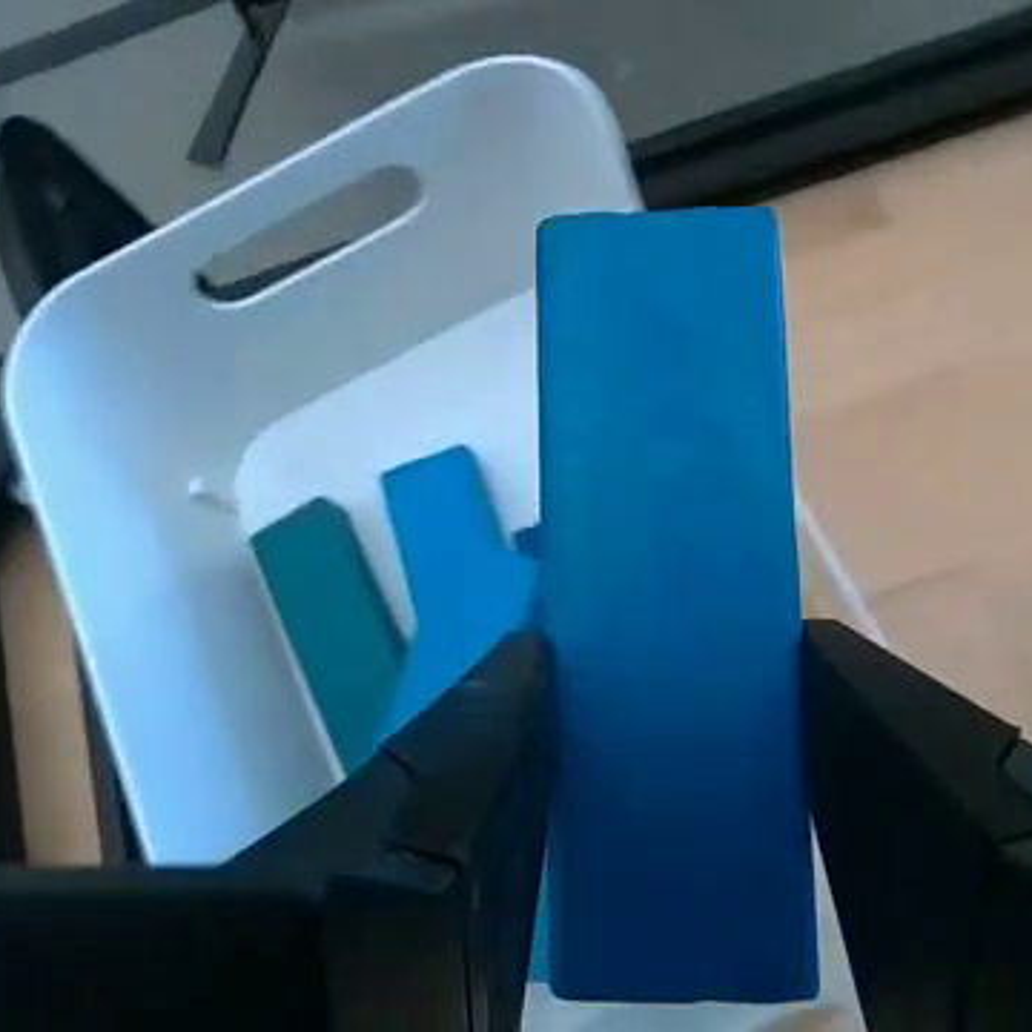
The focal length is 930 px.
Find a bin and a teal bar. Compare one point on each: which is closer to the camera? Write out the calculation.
Bin: pixel (98, 431), depth ≈ 21.1 cm
Teal bar: pixel (328, 617), depth ≈ 23.7 cm
Depths: 21.1 < 23.7
Closer to the camera: bin
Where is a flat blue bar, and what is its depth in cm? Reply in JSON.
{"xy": [669, 546], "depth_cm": 10.2}
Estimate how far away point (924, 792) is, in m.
0.07
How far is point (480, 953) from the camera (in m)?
0.07
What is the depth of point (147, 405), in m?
0.23
